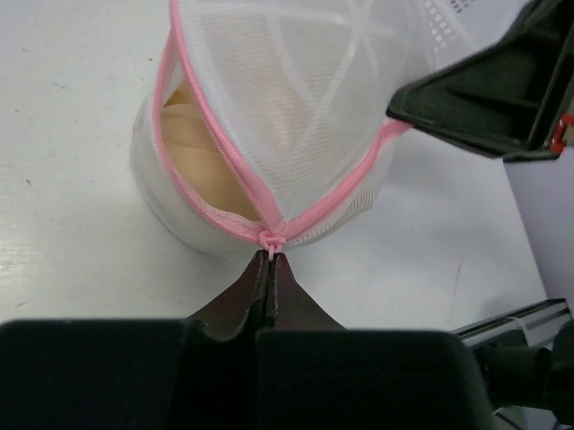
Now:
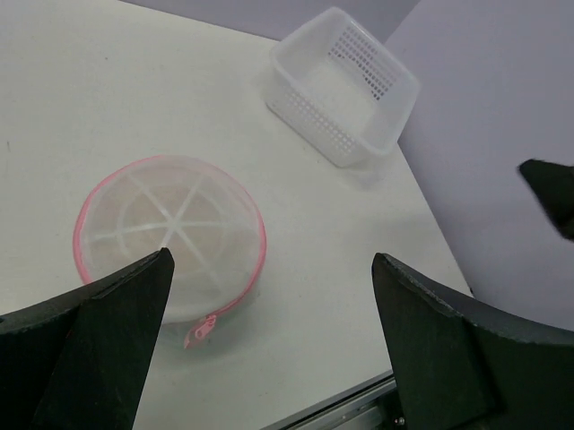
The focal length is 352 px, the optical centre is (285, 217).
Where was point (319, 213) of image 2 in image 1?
hidden
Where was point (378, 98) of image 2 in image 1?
[458, 10]
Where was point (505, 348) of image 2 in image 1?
on the gripper
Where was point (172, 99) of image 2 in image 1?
out of view
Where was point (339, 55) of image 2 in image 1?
out of view
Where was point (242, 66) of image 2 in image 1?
out of view
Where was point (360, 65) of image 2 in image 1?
out of view
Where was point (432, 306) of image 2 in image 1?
on the gripper
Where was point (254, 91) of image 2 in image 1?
out of view
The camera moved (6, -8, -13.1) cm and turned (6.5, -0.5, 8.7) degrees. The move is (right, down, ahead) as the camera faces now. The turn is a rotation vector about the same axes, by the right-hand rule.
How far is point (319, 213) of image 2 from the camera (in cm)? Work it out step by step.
In image 1: hidden, so can't triangulate
Estimated depth ≈ 59.9 cm
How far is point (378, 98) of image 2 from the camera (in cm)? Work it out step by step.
In image 1: (458, 10)
Lens distortion: small
With the camera's turn undone = (458, 10) rotated by (-6.5, 0.5, -8.7) degrees = (423, 38)
Parallax in y = 38 - 98 = -60 px
Pixels from centre = 38 - 217 = -179 px
Depth = (focal length × move down - pixels from centre × move ahead) / parallax = (352 × (-8) - (-179) × (-13.1)) / (-60) = (-2816 - 2344.9) / (-60) = -5160.9 / (-60) = 86.0 cm
